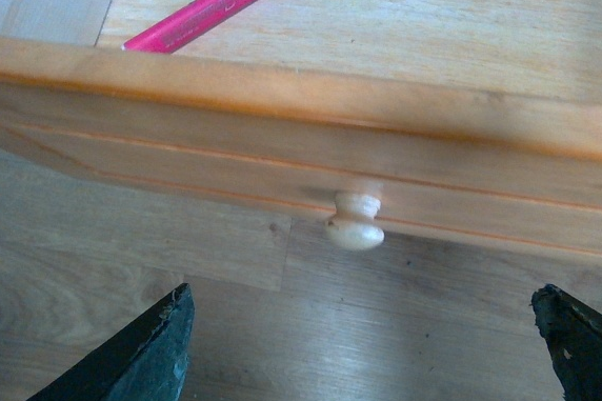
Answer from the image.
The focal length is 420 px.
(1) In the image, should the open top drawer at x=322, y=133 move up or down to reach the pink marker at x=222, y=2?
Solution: up
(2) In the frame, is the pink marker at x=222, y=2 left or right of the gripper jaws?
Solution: left
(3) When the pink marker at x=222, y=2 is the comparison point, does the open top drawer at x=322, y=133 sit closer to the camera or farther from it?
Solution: closer
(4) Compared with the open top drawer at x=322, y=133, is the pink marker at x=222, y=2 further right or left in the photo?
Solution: left
